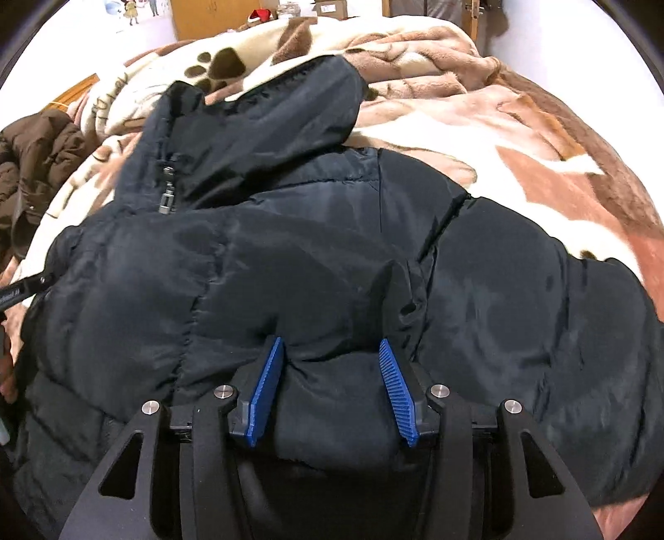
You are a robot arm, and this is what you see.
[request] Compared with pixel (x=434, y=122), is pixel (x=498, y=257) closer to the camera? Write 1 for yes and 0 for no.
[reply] 1
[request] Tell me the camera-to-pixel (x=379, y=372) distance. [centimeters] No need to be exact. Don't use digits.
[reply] ten centimetres
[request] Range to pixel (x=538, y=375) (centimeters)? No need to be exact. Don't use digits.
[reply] eight centimetres
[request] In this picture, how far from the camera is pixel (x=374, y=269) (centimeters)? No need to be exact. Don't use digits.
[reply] twelve centimetres
